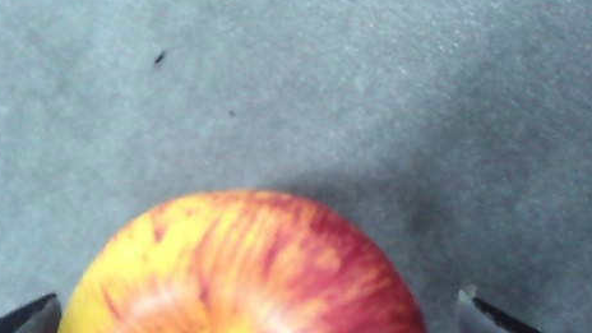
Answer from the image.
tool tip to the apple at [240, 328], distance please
Roughly 0.045 metres.

